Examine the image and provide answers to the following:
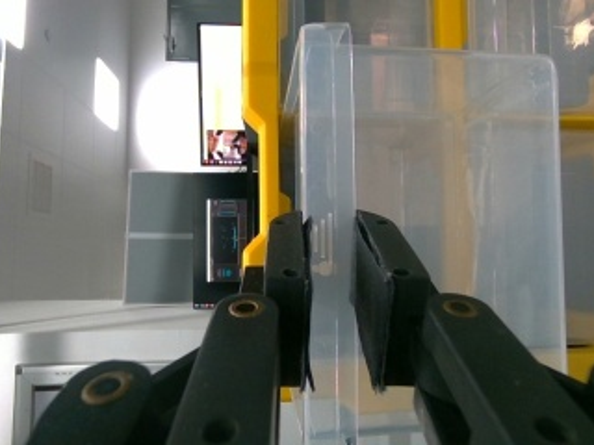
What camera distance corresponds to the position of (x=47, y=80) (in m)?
2.664

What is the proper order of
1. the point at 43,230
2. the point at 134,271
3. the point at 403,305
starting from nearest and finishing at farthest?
1. the point at 403,305
2. the point at 134,271
3. the point at 43,230

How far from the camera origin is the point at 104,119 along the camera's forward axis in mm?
3321

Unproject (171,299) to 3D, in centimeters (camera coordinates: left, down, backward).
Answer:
(57.2, 35.1, -181.8)

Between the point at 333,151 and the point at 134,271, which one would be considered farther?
the point at 134,271

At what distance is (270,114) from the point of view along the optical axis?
0.188m

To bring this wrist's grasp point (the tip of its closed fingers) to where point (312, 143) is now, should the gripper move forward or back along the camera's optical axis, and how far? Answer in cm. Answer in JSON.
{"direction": "back", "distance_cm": 2.4}

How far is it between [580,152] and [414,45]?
0.341 feet

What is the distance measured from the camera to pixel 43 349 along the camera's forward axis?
4.202 ft

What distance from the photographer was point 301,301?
78mm

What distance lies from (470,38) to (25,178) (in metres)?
2.813

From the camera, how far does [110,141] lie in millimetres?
3384

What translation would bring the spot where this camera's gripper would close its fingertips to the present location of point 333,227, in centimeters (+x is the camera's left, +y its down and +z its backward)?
(-0.1, -0.6, 2.4)

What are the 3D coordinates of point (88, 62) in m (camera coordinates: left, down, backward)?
(1.660, -1.275, -3.136)

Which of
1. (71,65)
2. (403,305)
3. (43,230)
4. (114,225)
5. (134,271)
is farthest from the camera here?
(114,225)

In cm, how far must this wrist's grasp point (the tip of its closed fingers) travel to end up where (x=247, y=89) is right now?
10.7

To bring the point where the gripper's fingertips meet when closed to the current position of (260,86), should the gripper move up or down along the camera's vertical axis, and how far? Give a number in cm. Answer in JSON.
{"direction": "up", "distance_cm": 7.1}

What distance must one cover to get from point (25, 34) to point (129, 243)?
1.717m

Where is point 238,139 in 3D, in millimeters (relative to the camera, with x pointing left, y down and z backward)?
(242, -340, -1656)

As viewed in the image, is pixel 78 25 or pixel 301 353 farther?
pixel 78 25

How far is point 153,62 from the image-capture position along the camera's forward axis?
373.9 centimetres

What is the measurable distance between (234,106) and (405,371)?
1.688 metres

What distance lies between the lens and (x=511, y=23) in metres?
0.213

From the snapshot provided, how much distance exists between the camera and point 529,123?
111 millimetres

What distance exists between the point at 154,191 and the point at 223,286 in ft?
2.032

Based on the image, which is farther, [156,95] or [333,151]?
[156,95]
